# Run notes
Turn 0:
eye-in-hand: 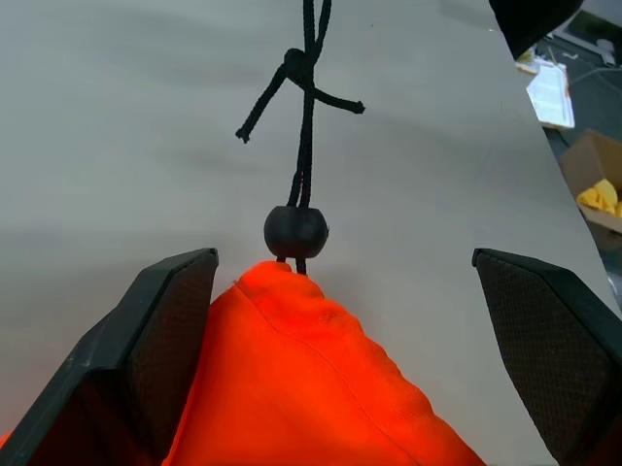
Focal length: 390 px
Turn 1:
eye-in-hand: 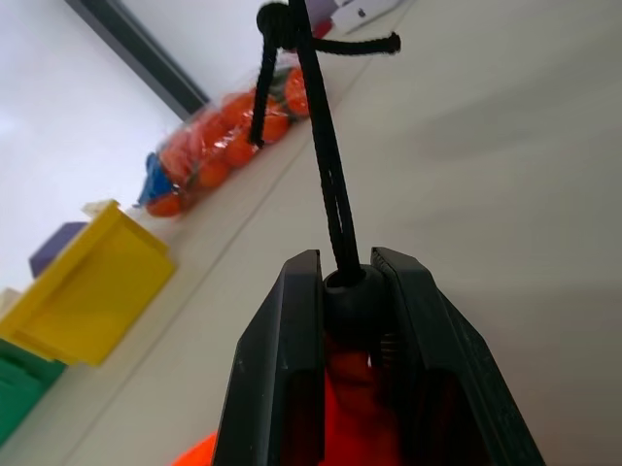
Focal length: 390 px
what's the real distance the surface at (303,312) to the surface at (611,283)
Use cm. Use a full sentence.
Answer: The surface at (303,312) and the surface at (611,283) sit about 8.6 centimetres from each other.
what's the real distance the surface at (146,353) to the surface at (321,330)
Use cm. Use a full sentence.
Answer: A string stretched from the surface at (146,353) to the surface at (321,330) would measure 23.6 centimetres.
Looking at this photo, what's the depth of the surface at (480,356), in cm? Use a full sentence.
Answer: The z-distance from the camera to the surface at (480,356) is 6.4 centimetres.
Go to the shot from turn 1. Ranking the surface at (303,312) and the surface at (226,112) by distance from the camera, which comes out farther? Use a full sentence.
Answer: Of the surface at (303,312) and the surface at (226,112), the one sitting further away is the surface at (226,112).
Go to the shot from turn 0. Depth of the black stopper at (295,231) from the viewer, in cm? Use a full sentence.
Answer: The image puts the black stopper at (295,231) at a depth of 10.1 centimetres.
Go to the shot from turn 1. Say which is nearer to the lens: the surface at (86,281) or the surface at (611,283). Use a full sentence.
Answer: Of the surface at (86,281) and the surface at (611,283), the lower depth value goes to the surface at (611,283).
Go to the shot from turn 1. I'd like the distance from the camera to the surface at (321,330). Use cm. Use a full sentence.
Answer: The z-distance from the camera to the surface at (321,330) is 6.7 centimetres.
